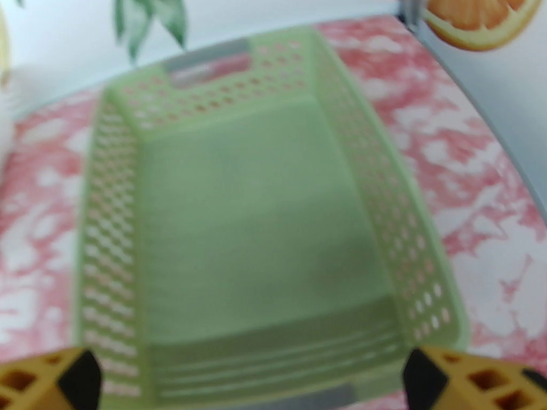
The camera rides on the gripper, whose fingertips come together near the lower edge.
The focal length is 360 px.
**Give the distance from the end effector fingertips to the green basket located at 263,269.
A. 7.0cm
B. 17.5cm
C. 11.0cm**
B

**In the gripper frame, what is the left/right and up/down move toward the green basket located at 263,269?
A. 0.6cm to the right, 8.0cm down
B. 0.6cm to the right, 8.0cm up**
A

